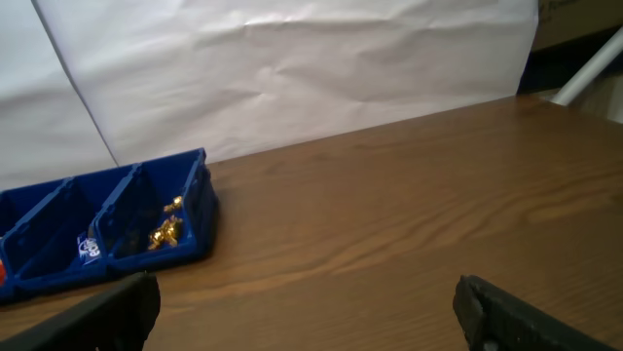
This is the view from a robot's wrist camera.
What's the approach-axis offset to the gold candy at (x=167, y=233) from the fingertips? 25.2 cm.
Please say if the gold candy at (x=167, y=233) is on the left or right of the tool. Left.
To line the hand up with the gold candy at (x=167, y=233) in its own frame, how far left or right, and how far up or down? Left 18.9 cm and down 18.4 cm.
